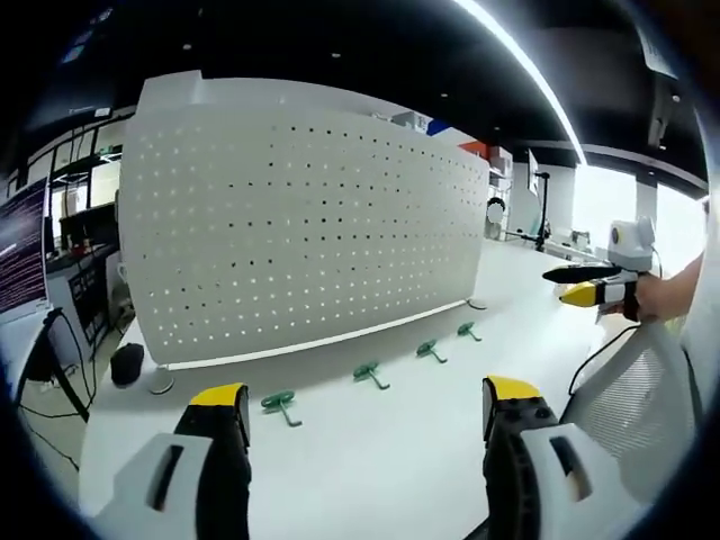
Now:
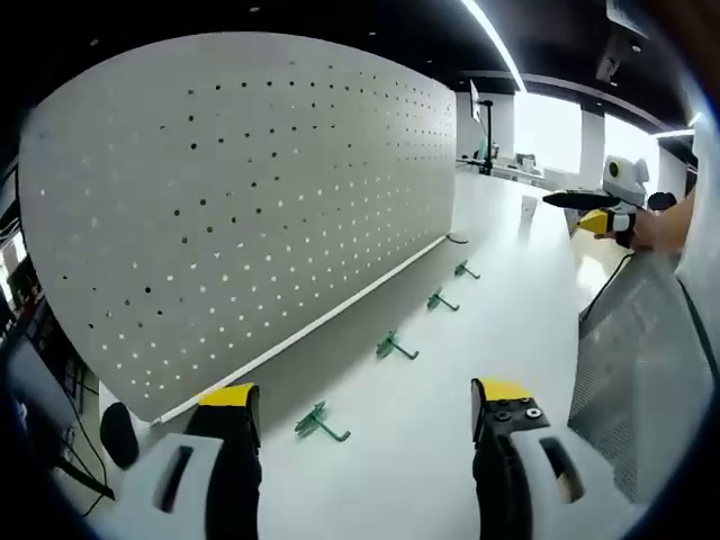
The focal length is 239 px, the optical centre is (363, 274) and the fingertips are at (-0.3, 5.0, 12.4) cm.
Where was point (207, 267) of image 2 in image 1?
[243, 268]
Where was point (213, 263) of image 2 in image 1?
[248, 267]
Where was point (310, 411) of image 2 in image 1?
[278, 393]
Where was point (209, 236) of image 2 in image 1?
[252, 247]
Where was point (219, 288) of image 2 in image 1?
[247, 287]
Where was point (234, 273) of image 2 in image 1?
[262, 280]
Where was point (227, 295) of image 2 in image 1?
[252, 294]
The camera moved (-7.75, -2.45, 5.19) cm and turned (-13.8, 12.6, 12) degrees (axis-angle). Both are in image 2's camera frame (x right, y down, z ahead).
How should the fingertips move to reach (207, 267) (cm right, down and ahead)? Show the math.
Same point in image 1: (243, 268)
Lens distortion: too large to triangulate
Estimated depth ≈ 18.8 cm
Right of the camera ≈ -14.5 cm
Down from the camera ≈ -0.7 cm
Offset = (right, down, depth) - fingertips = (-14.5, -0.7, 18.8) - (-0.3, 5.0, 12.4) = (-14.2, -5.7, 6.4) cm
If I closed now, would that point be between the fingertips? no
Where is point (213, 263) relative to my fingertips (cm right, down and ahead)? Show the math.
Same point in image 1: (248, 267)
Lens distortion: too large to triangulate
Estimated depth ≈ 19.2 cm
Right of the camera ≈ -14.1 cm
Down from the camera ≈ -1.0 cm
Offset = (right, down, depth) - fingertips = (-14.1, -1.0, 19.2) - (-0.3, 5.0, 12.4) = (-13.8, -6.0, 6.8) cm
If I closed now, would that point be between the fingertips? no
